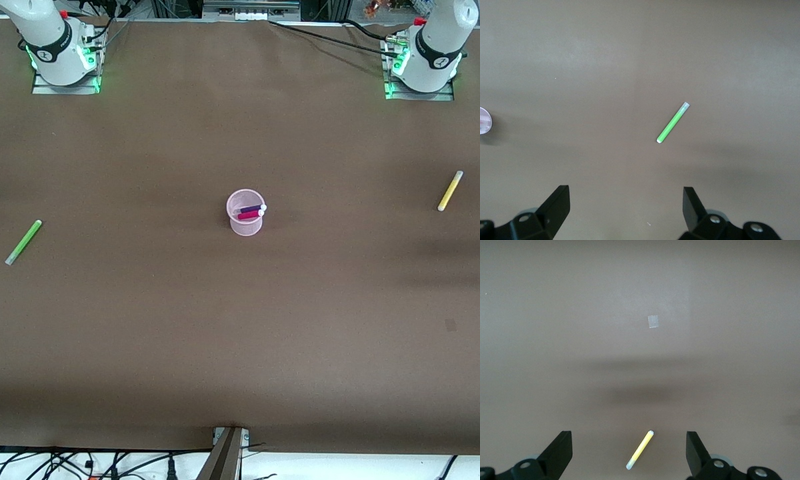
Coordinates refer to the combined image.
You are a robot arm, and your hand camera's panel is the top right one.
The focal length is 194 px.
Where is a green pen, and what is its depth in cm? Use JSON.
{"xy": [673, 123], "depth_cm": 52.6}
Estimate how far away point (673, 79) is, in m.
0.515
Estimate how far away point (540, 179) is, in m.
0.584
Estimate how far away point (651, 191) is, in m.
0.568
